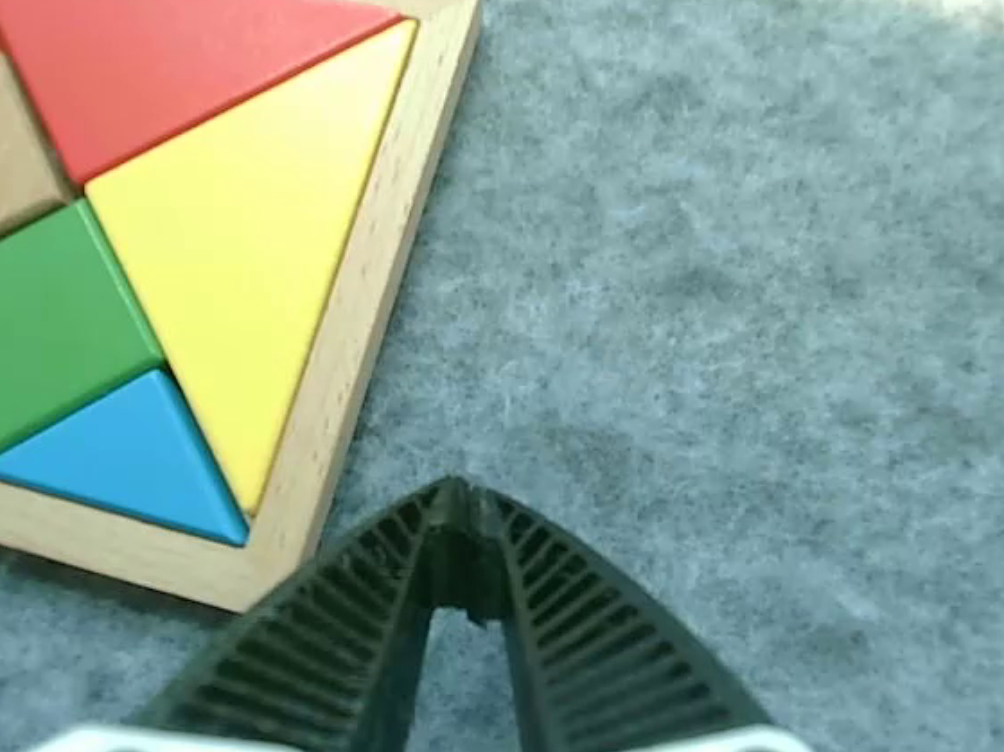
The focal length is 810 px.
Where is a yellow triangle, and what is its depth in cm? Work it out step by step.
Pixel: (227, 219)
Opposite edges: (87, 185), (334, 267)
Apparent size = √((334 − 87)² + (267 − 185)²) = 260 px
Actual size ≈ 4.6 cm
Distance from the camera = focal length × actual size ÷ apparent size = 810 × 4.6 ÷ 260 = 14.3 cm
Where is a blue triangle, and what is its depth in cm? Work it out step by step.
Pixel: (132, 456)
Opposite edges: (112, 511), (150, 373)
Apparent size = √((150 − 112)² + (511 − 373)²) = 143 px
Actual size ≈ 2.3 cm
Distance from the camera = focal length × actual size ÷ apparent size = 810 × 2.3 ÷ 143 = 13.0 cm
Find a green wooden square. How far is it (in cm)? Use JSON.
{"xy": [36, 322], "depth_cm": 13.6}
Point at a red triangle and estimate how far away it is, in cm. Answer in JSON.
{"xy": [132, 49], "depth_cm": 14.7}
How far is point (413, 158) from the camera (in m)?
0.143
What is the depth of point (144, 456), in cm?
13.2
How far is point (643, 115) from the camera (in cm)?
15.3
